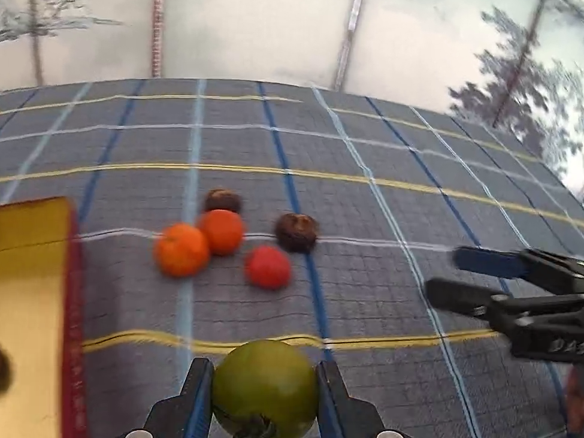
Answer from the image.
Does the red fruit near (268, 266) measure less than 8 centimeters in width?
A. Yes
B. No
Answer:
A
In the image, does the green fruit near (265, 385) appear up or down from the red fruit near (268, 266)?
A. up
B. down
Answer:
B
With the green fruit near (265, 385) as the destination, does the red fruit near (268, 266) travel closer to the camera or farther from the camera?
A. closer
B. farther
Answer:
A
